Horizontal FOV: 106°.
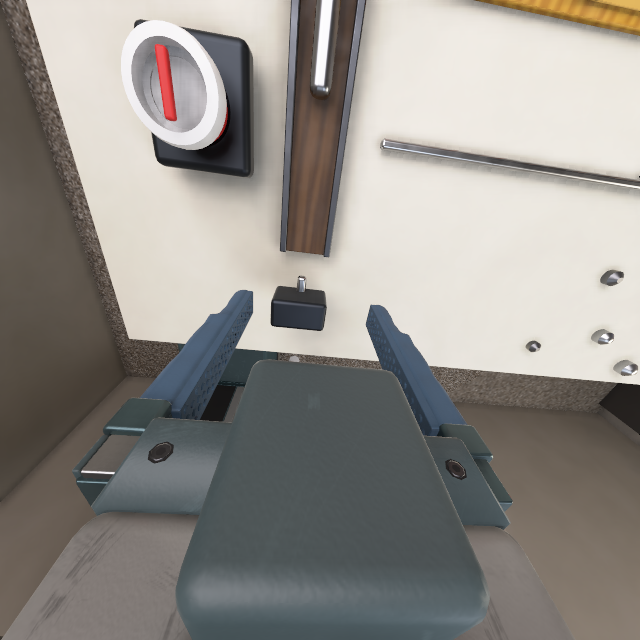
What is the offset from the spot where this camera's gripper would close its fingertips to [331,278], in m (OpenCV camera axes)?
(0.027, -0.067, 0.264)

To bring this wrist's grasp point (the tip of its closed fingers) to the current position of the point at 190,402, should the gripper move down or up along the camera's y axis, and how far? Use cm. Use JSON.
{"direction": "down", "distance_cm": 3.6}

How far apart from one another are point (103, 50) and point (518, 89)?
52.4 cm

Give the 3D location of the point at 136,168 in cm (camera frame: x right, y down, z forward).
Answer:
(-26.7, -22.0, 34.7)

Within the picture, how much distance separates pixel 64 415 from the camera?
1.107m

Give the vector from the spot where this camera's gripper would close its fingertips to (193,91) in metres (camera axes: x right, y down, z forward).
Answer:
(-0.122, -0.224, 0.074)

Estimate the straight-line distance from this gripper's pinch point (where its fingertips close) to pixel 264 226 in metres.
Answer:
0.276

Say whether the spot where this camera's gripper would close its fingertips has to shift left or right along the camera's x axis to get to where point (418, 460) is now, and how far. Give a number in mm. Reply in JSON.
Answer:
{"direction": "right", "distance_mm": 20}

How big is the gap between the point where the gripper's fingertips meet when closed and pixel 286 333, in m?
0.327

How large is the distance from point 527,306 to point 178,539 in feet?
2.001

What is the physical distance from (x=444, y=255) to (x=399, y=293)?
0.098 metres

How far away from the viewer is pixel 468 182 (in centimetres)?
36.4

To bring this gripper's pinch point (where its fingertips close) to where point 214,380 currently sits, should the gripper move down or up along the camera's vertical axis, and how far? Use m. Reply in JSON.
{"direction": "down", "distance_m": 0.034}

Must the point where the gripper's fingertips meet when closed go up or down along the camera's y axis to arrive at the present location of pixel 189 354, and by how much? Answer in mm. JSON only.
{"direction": "down", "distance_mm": 22}

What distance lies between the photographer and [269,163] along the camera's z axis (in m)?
0.347

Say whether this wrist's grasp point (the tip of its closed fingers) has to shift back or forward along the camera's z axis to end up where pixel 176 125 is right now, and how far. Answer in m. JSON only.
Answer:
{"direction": "forward", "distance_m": 0.087}

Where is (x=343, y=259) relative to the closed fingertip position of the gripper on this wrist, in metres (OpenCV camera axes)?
(0.047, -0.097, 0.248)

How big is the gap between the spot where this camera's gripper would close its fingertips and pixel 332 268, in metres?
0.270

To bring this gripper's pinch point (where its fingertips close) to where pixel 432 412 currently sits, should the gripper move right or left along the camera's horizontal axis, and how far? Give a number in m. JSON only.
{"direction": "right", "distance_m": 0.046}

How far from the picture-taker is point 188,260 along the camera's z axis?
412 mm
